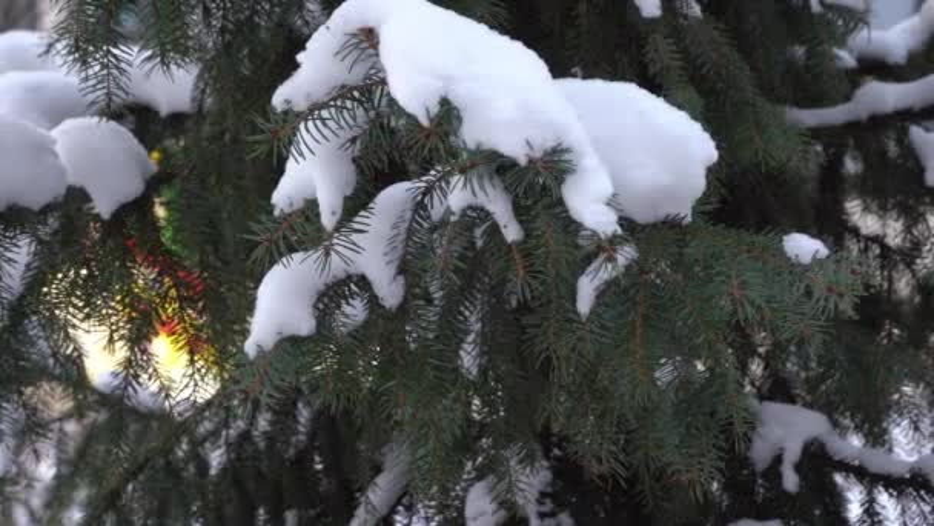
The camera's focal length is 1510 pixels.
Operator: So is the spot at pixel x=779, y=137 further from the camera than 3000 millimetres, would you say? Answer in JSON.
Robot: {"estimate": false}
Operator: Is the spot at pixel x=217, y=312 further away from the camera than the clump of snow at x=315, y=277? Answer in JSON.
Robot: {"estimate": true}
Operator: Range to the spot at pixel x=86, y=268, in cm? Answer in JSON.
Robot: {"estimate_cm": 160.3}
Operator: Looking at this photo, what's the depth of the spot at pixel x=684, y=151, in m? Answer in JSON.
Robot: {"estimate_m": 1.244}
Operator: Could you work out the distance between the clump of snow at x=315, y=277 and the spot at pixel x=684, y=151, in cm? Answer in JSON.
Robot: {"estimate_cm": 32.8}
